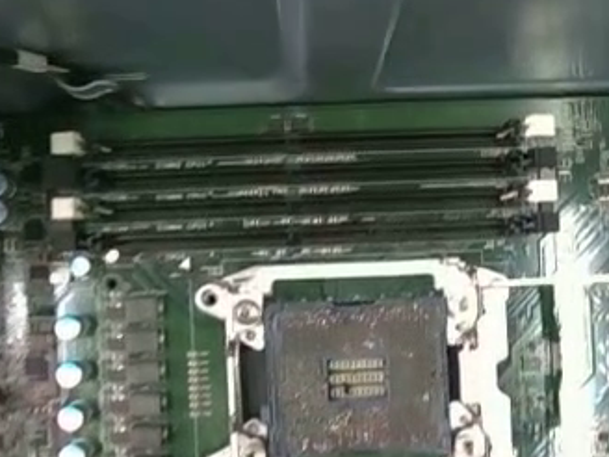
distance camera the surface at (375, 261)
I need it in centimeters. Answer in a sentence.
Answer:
The camera is 24.2 cm from the surface at (375, 261).
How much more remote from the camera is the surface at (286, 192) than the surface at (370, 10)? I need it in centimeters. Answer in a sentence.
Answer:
The surface at (286, 192) sits 6.8 cm further back.
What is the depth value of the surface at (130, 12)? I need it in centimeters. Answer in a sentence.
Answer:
The surface at (130, 12) sits about 17.5 cm away.
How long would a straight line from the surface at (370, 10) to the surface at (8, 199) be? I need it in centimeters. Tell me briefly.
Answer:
Roughly 13.9 cm.
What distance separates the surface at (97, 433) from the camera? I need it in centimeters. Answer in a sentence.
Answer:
The camera is 23.8 cm from the surface at (97, 433).
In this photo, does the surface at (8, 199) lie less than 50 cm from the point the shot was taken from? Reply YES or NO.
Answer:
YES.
